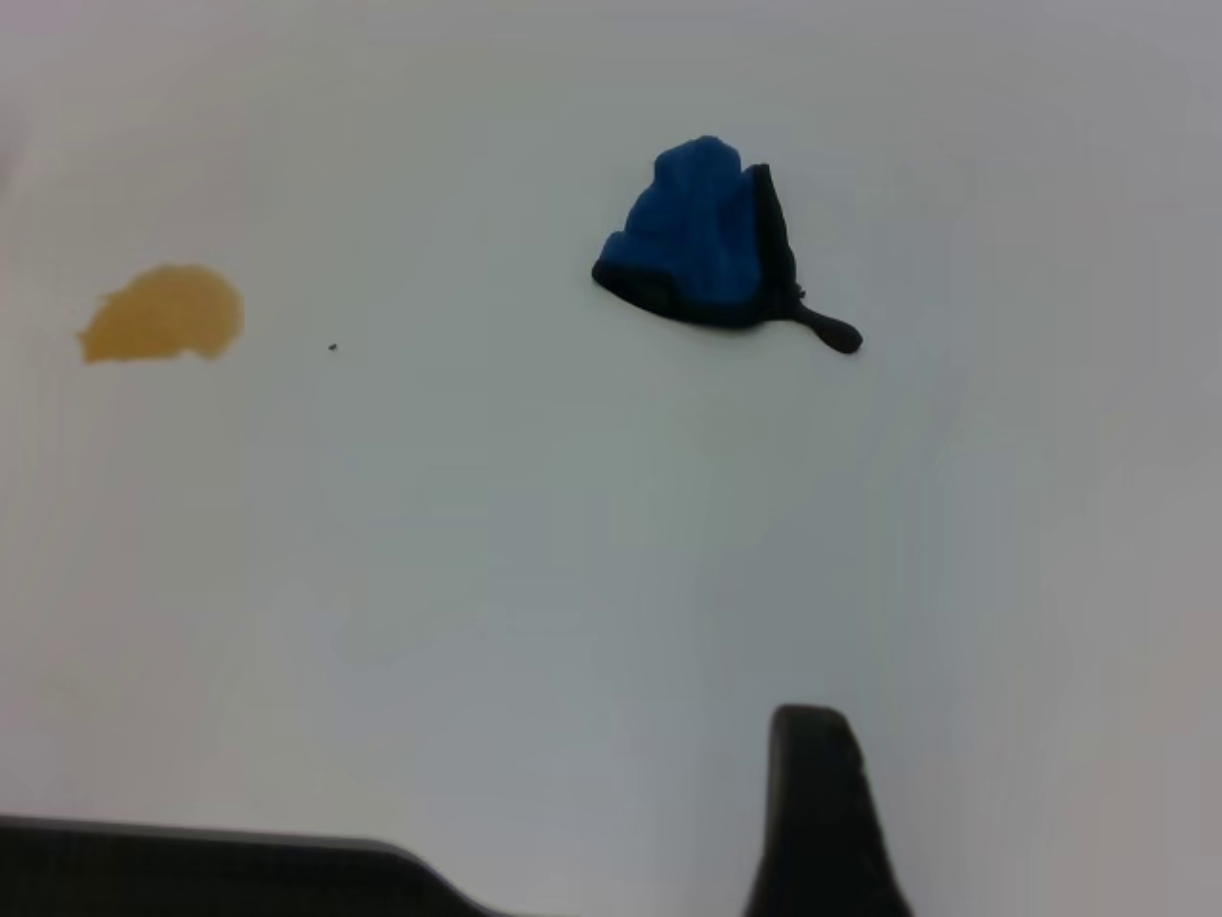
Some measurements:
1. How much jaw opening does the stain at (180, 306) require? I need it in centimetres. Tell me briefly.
The stain at (180, 306) has a width of 7.8 cm.
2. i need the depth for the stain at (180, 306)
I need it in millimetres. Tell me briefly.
The stain at (180, 306) sits 614 mm from the camera.
